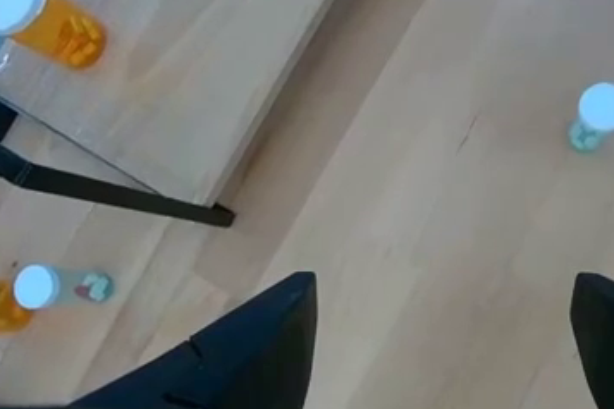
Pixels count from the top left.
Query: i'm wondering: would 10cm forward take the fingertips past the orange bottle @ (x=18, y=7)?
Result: No
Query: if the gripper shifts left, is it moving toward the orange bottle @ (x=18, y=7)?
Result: Yes
